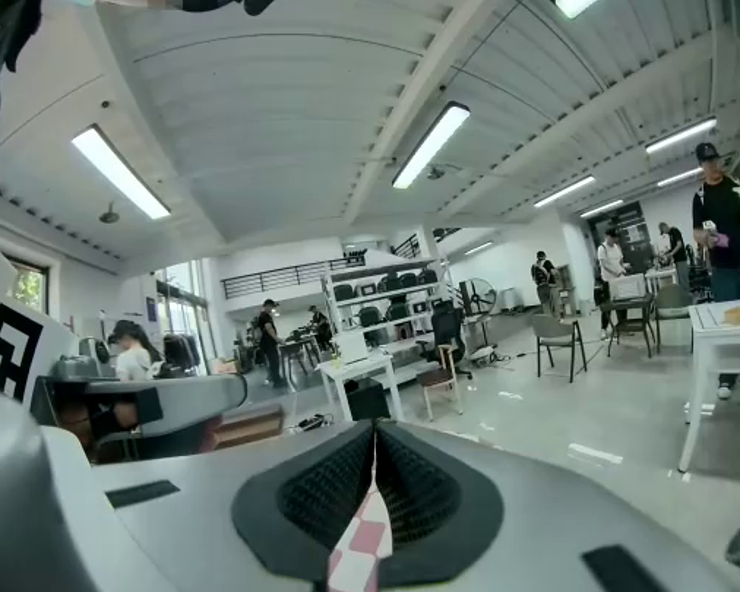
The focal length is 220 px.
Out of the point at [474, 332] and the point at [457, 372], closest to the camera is the point at [457, 372].
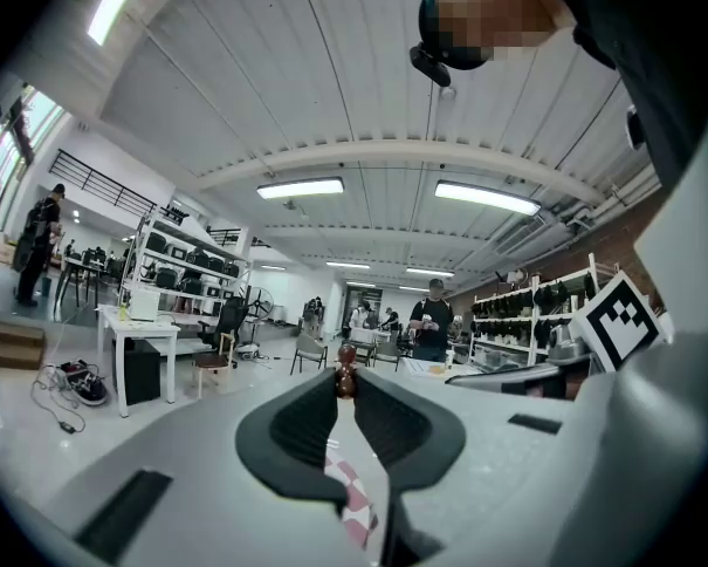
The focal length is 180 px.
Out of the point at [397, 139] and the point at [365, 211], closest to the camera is the point at [397, 139].
